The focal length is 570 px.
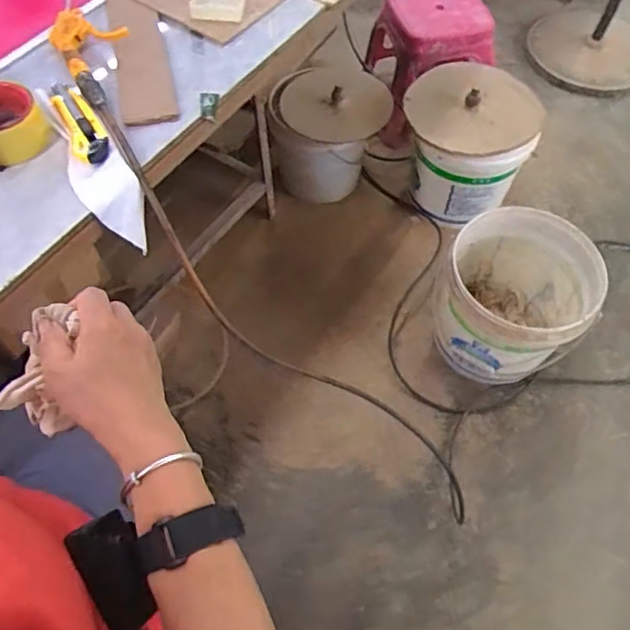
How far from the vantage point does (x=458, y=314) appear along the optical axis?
1.13 m

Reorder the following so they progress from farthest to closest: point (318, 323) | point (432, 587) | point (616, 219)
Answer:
1. point (616, 219)
2. point (318, 323)
3. point (432, 587)

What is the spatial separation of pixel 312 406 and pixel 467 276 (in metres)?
0.49

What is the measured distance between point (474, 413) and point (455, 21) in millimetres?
1095

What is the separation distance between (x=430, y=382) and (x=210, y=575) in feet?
3.42

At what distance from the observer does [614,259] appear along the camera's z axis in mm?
1518

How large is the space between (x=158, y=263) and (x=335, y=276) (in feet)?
1.53

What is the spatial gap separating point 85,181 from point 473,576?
99.2cm

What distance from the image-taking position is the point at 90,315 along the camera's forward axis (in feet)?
1.26

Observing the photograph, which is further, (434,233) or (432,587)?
(434,233)

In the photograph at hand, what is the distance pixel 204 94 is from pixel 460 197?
0.89 m

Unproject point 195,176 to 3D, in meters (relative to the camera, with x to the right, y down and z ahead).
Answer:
(-0.321, -0.370, 1.514)

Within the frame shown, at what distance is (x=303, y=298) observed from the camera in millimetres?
1467

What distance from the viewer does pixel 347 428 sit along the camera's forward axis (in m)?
1.25

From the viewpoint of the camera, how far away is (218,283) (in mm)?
1461

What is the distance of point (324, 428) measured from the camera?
1.26 m

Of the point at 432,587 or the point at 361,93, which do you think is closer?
the point at 432,587

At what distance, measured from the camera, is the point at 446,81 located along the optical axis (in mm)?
1396

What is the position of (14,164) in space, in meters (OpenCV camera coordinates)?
(-0.347, -0.174, 0.652)

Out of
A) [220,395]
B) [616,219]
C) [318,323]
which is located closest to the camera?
[220,395]

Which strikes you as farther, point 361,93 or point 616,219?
point 616,219

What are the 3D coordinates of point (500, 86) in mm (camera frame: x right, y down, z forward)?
(444, -549, 1362)

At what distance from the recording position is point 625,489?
119.5cm
